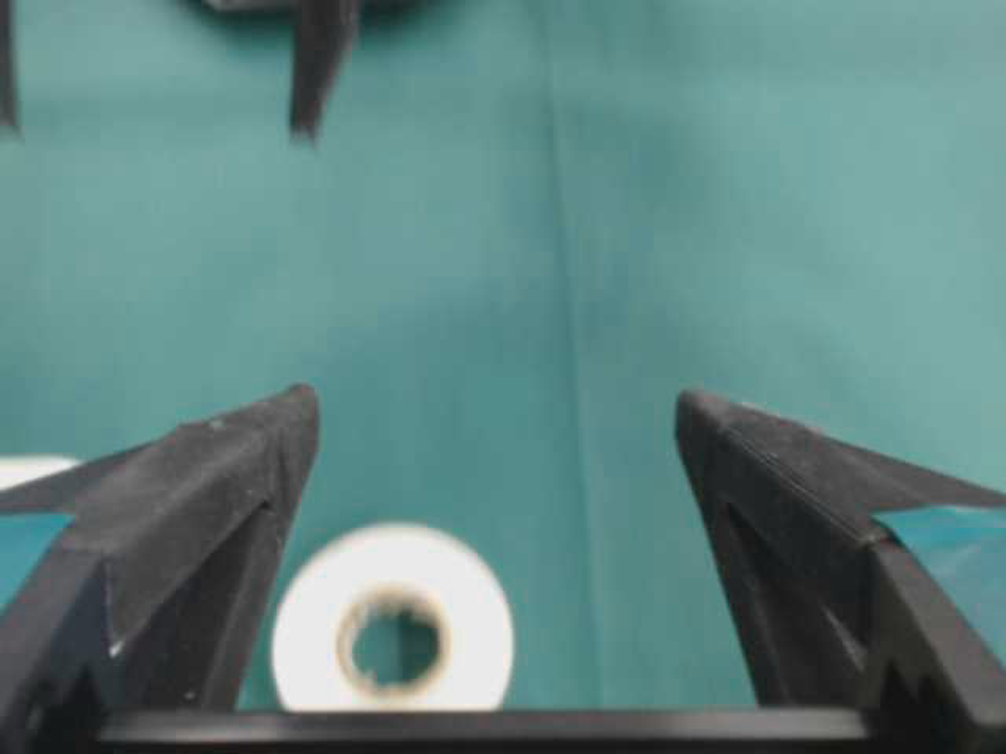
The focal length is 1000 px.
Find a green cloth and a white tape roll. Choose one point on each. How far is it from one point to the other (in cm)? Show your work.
Green cloth: pixel (563, 212), depth: about 40.6 cm
White tape roll: pixel (389, 566), depth: about 33.2 cm
Difference across the image: about 14.4 cm
Depth difference = 40.6 - 33.2 = 7.4 cm
Straight-line distance = sqrt(difference across the image^2 + depth difference^2) = sqrt(14.4^2 + 7.4^2) = 16.2 cm
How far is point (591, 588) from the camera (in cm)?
34.8
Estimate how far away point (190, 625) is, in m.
0.129
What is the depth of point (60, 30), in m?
0.434
